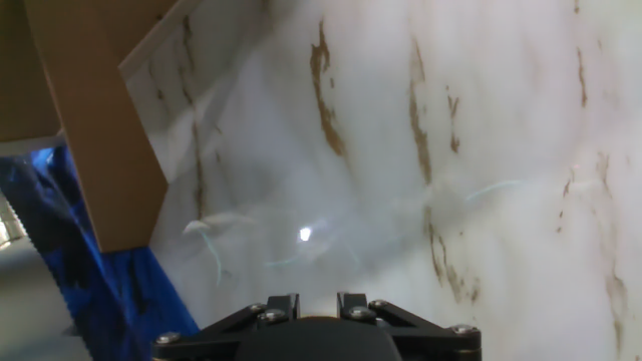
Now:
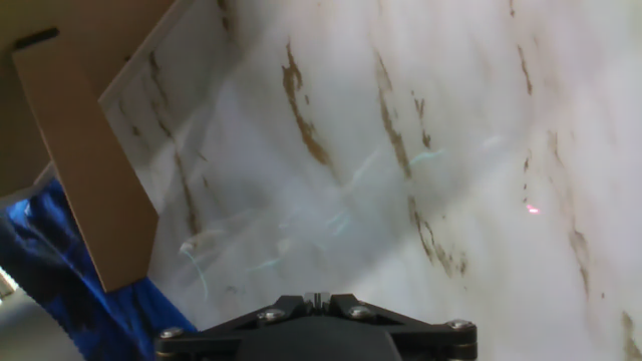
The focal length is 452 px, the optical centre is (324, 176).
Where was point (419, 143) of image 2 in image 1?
[446, 147]
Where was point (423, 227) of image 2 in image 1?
[436, 242]
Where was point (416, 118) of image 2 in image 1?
[447, 117]
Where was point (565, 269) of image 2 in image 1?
[595, 318]
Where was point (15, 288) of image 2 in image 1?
[24, 233]
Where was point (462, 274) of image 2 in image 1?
[473, 302]
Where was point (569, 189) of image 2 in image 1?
[614, 224]
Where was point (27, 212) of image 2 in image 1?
[49, 161]
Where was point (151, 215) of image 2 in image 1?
[161, 182]
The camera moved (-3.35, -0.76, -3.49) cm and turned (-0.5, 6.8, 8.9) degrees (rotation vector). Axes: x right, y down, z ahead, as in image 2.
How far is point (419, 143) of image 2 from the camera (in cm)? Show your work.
Same point in image 1: (446, 147)
Lens distortion: small
With the camera's turn undone = (446, 147) rotated by (0.5, -6.8, -8.9) degrees = (384, 130)
Disparity in x = 384 - 419 = -35 px
Pixels from centre = 384 - 324 = 60 px
Depth = (focal length * move right - pixels from centre * move ahead) / disparity = (452 * (-3.35) - 60 * (-3.49)) / (-35) = (-1514.2 - (-209.4)) / (-35) = -1304.8 / (-35) = 37.3 cm
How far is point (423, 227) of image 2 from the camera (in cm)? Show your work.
Same point in image 1: (436, 242)
Lens distortion: small
With the camera's turn undone = (436, 242) rotated by (0.5, -6.8, -8.9) degrees = (389, 223)
Disparity in x = 389 - 423 = -34 px
Pixels from centre = 389 - 324 = 65 px
Depth = (focal length * move right - pixels from centre * move ahead) / disparity = (452 * (-3.35) - 65 * (-3.49)) / (-34) = (-1514.2 - (-226.85)) / (-34) = -1287.35 / (-34) = 37.9 cm
